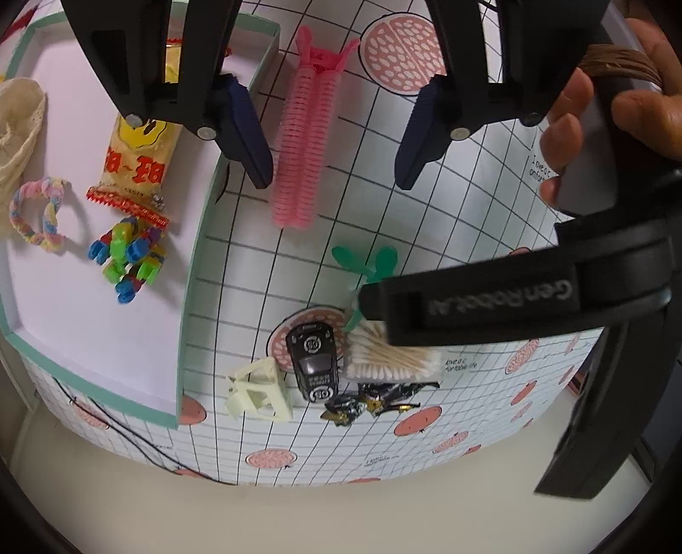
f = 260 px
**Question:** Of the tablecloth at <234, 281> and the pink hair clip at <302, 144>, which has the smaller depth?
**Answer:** the pink hair clip

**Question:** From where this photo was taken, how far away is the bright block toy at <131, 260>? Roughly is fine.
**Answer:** 9 centimetres

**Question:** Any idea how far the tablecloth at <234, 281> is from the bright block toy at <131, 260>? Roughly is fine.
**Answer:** 7 centimetres

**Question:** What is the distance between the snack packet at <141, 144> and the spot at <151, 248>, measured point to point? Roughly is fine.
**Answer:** 5 centimetres

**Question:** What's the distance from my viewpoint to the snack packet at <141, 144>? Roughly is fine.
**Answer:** 9 centimetres

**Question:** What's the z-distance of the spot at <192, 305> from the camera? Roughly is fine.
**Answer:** 15 centimetres

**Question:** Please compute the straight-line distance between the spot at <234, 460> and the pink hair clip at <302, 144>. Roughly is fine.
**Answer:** 35 centimetres

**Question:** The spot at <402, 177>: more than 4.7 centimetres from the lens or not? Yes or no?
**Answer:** yes

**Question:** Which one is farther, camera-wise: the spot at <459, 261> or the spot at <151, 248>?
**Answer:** the spot at <459, 261>

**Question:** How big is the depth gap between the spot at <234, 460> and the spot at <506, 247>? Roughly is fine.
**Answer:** 4 centimetres

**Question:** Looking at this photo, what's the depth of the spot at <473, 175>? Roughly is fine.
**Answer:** 16 centimetres

